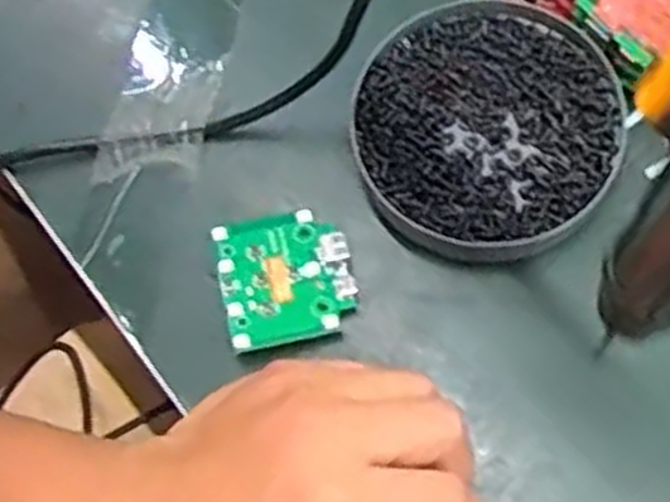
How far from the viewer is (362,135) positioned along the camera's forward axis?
16.58 inches

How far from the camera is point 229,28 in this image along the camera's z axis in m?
0.467

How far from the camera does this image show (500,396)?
15.72 inches

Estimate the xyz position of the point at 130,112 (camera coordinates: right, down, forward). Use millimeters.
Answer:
(-93, -63, 456)

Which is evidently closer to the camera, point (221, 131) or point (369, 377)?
point (369, 377)

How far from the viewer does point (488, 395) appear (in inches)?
15.74

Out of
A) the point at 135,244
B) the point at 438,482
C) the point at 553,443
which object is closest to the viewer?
the point at 438,482

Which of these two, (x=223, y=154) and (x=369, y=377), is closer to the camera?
(x=369, y=377)

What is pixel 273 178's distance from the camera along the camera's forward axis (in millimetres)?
442

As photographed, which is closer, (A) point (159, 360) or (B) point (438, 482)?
(B) point (438, 482)

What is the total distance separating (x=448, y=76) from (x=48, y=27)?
0.643 feet

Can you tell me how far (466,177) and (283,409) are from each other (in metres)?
0.130

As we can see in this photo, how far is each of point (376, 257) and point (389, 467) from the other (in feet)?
0.353

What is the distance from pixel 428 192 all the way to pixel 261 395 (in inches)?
4.42

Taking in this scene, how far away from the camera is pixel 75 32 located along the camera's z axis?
479 mm

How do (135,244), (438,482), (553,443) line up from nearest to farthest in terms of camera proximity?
(438,482) < (553,443) < (135,244)

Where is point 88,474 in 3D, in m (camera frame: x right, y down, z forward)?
(-0.096, 0.087, 0.388)

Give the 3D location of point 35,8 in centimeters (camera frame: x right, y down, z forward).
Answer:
(-14.4, -11.7, 48.7)

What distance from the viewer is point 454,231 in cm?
40.2

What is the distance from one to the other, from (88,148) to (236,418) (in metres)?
0.153

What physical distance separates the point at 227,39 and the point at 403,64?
8.8 centimetres

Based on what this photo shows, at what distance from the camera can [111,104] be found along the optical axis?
457 millimetres

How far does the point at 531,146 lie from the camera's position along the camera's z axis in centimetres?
42.1
